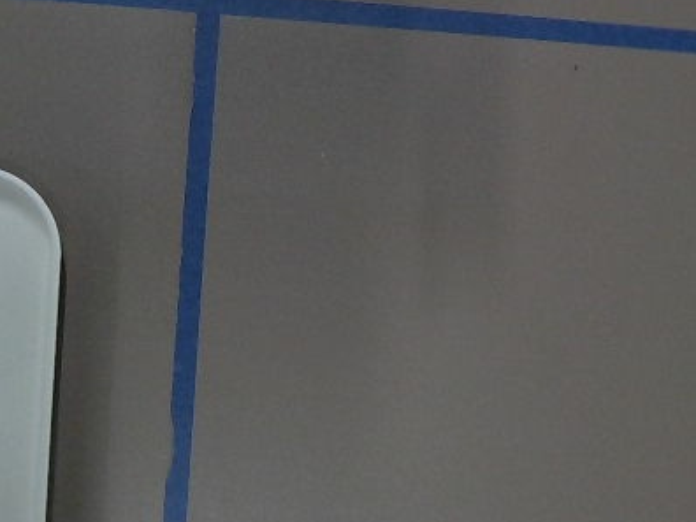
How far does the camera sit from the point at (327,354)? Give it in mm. 356 mm.
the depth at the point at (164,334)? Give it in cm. 34.6 cm.
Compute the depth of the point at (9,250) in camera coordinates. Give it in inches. 13.2 in.
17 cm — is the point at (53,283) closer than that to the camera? No.
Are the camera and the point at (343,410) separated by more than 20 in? No.
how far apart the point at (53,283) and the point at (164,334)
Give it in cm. 5.2 cm.
